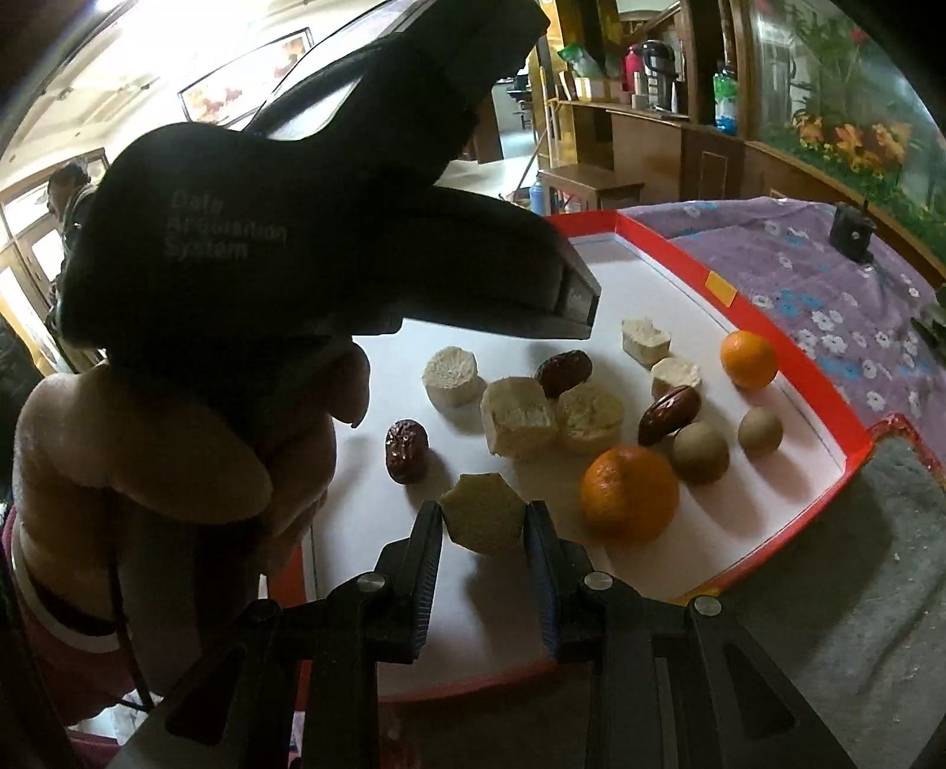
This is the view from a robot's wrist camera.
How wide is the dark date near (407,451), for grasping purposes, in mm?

19 mm

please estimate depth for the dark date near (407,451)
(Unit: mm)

Around 145 mm.

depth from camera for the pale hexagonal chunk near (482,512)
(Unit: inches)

The pale hexagonal chunk near (482,512) sits about 4.6 in away.

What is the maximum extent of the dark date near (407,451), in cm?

My estimate is 2.8 cm.

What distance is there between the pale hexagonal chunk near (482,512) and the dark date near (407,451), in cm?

4.4 cm or so.

